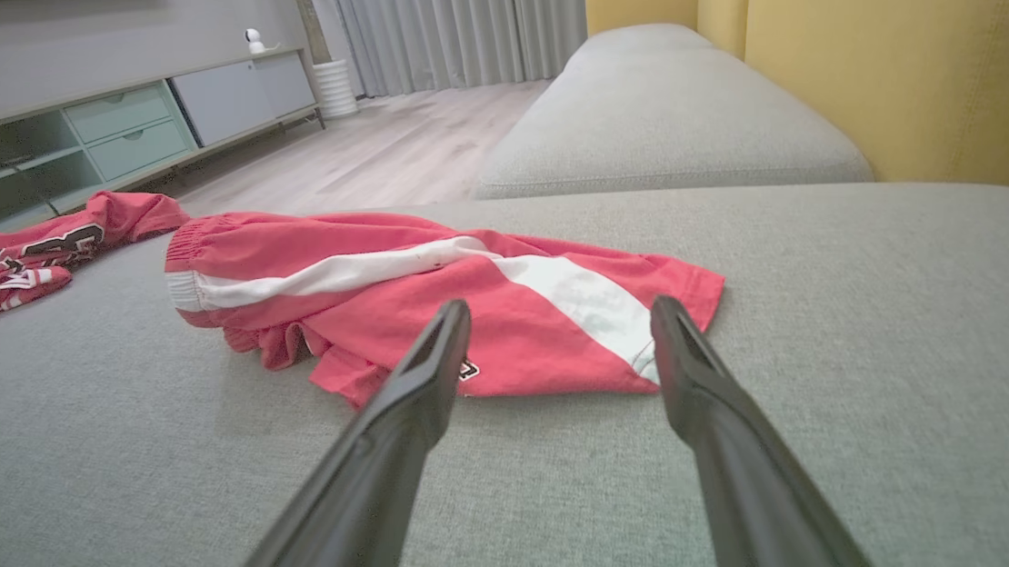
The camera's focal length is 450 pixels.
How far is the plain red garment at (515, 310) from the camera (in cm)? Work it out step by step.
Real size: about 27.9 cm
Edges: (178, 309), (713, 312)
Apparent size = sqrt((713 - 178)^2 + (312 - 309)^2) = 535 px
Distance = focal length * real size / apparent size = 450 * 27.9 / 535 = 23.5 cm
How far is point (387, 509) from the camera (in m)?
0.064
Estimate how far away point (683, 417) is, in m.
0.084
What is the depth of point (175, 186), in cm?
217.3
